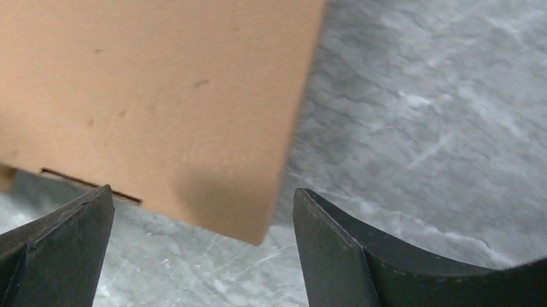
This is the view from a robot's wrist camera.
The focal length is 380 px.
fingertips to the cardboard at (x=135, y=58) under 1.6 inches?
(A) No
(B) Yes
Answer: A
